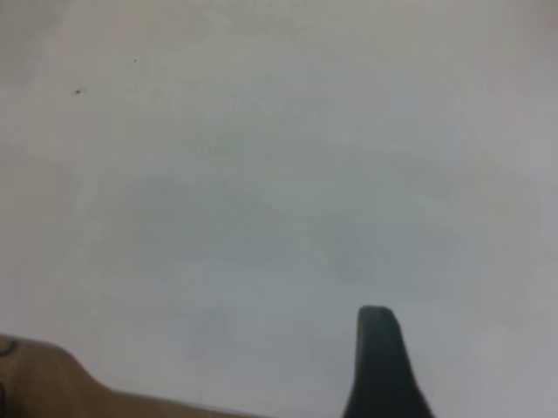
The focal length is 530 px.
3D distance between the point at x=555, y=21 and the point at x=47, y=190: 55.8 cm.
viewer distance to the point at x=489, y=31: 57.8 cm.
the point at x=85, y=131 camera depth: 51.4 cm.
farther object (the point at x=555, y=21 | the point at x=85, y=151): The point at x=555, y=21.
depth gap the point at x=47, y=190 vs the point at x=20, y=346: 6.5 cm.
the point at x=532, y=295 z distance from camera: 44.1 cm.
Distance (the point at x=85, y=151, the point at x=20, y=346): 18.4 cm.
